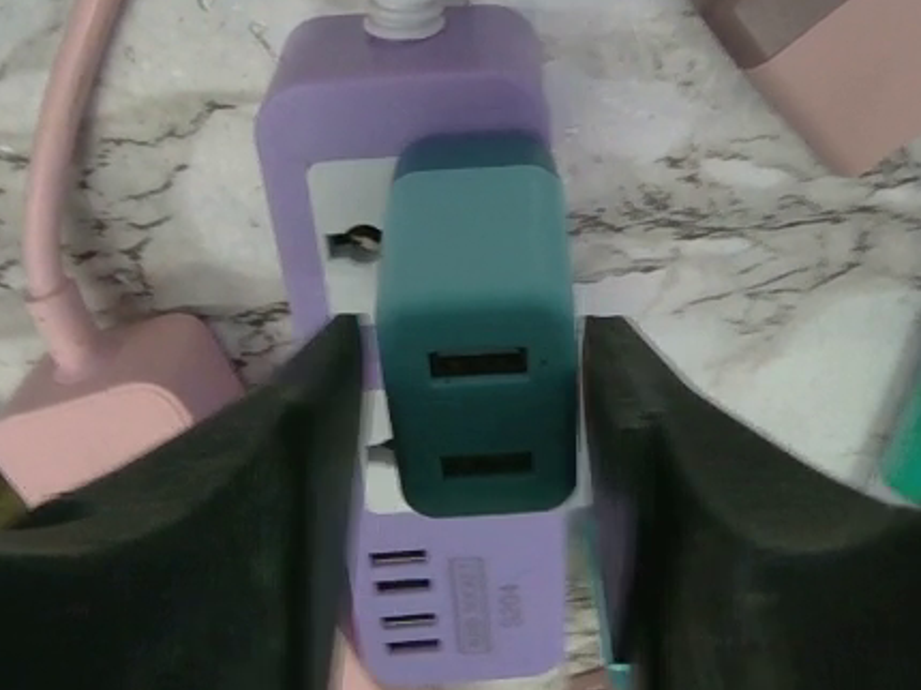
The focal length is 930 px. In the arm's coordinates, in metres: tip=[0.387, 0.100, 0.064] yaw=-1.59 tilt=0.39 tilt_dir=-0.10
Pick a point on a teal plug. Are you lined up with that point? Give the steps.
Teal plug: pixel (472, 303)
Spot straight below the gripper: (478, 332)
Error right in the image ~ 0.000 m
Error up in the image ~ 0.020 m
Image right, in the arm's axes = (cos(yaw), sin(yaw)) = (cos(-1.59), sin(-1.59)) = (-0.019, -1.000)
Image up, in the arm's axes = (-sin(yaw), cos(yaw)) = (1.000, -0.019)
Move = error right * image right + error up * image up = 0.000 * (-0.019, -1.000) + 0.020 * (1.000, -0.019) = (0.020, 0.000) m
Goal = tip + move = (0.387, 0.100) + (0.020, 0.000) = (0.407, 0.100) m
Length of the move = sqrt(0.020**2 + 0.000**2) = 0.02000 m
Lined up (within 0.02 m)? 0.02000 >= 0.02, so no
